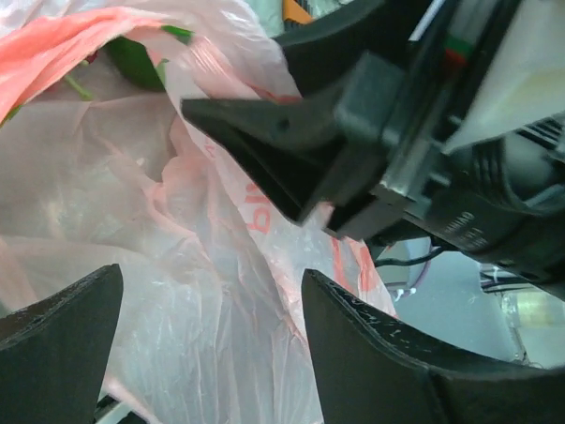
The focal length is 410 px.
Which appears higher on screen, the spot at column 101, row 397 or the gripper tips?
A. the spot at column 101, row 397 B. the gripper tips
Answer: B
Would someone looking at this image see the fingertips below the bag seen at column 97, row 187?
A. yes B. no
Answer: A
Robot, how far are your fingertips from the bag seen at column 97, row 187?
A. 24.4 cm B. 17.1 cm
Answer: B
